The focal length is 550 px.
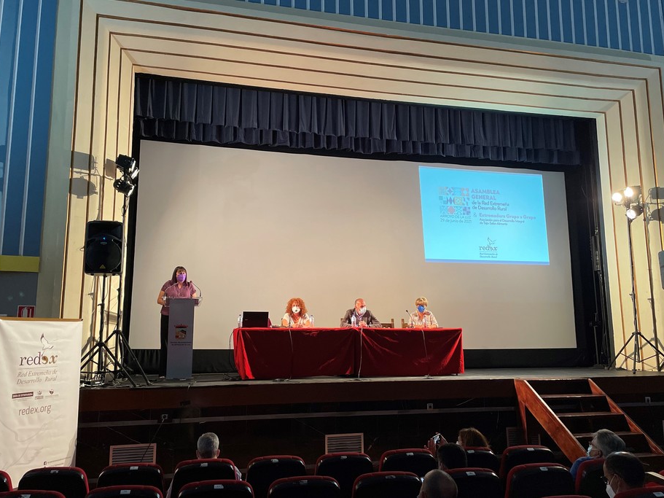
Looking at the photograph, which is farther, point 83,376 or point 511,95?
point 511,95

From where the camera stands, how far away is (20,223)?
18.2 ft

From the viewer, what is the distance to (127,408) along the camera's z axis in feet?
16.3

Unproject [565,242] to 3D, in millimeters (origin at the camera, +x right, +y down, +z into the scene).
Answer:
(3853, -108, 9239)

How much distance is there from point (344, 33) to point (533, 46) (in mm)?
2500

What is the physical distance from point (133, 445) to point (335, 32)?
5.01 m

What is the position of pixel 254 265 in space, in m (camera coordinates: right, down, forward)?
(-1.11, 0.23, 7.93)

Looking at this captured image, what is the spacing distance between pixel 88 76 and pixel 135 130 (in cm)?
156

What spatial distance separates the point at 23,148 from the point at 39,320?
2.36 metres

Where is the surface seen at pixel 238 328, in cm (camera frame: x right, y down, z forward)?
(-97, 83, 572)

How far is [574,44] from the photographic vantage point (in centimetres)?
734

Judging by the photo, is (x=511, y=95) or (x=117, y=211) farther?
(x=511, y=95)

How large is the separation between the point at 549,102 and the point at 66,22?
6428 mm

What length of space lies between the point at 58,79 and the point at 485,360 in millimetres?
6976

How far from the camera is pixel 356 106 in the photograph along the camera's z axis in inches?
322

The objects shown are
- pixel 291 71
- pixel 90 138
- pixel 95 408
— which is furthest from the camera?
pixel 291 71

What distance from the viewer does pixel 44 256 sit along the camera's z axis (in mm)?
5544

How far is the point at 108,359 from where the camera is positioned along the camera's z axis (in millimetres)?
6049

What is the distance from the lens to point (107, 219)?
20.8ft

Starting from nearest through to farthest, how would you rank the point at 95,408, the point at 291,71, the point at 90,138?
1. the point at 95,408
2. the point at 90,138
3. the point at 291,71

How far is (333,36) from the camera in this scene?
6.62 metres

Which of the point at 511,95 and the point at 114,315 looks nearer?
the point at 114,315

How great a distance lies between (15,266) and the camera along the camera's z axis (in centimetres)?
547
